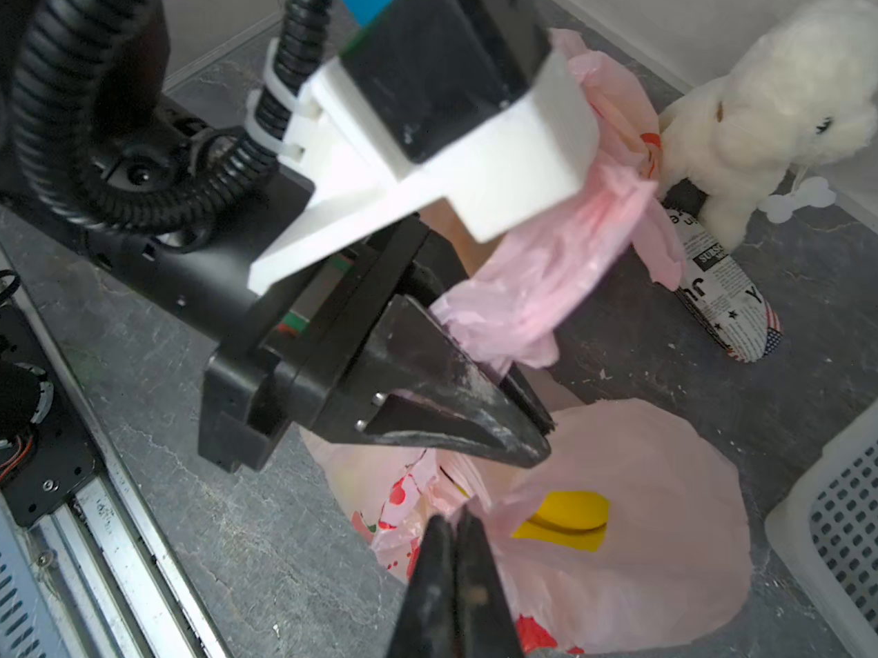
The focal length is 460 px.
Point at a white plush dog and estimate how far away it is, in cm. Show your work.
Location: (792, 112)
Opposite edges: (742, 59), (823, 163)
Size in pixels = sqrt((823 - 742)^2 + (163 - 59)^2) = 132 px
True size: about 9.9 cm
Distance = focal length * true size / size in pixels = 460 * 9.9 / 132 = 34.5 cm
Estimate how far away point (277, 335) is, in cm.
11.8
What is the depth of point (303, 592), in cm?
37.3
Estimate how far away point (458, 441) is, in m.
0.153
